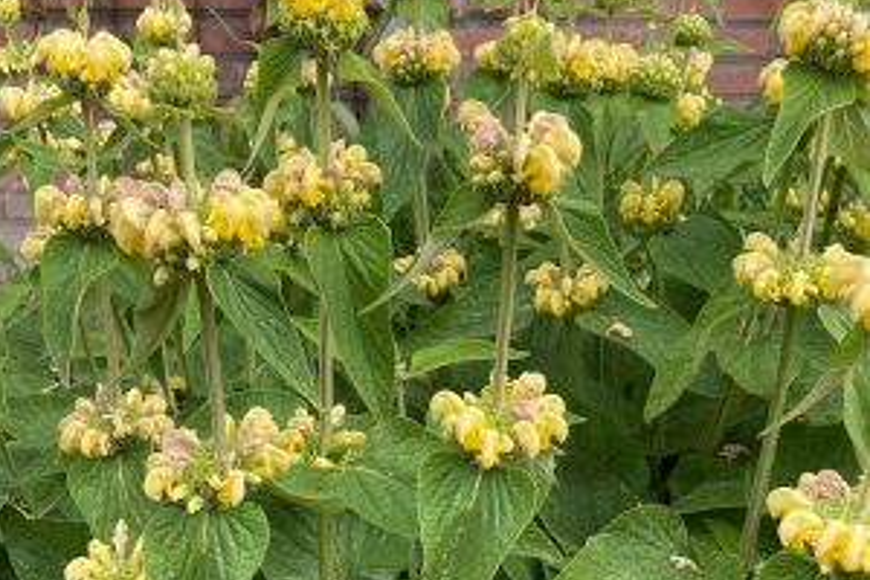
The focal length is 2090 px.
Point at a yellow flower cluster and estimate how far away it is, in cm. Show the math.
Position in the image: (192, 221)
Opposite edges: (111, 230), (279, 213)
Size in the image = √((279 − 111)² + (230 − 213)²) = 169 px
True size ≈ 10.0 cm
Distance = focal length × true size / size in the image = 2090 × 10.0 / 169 = 123.7 cm
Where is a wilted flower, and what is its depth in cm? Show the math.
Position in the image: (503, 421)
Opposite edges: (433, 421), (566, 421)
Size in the image = 566 − 433 = 133 px
True size ≈ 8.6 cm
Distance = focal length × true size / size in the image = 2090 × 8.6 / 133 = 135.1 cm
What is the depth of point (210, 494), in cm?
132.1
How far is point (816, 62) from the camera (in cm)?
139.9
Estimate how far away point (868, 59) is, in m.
1.37
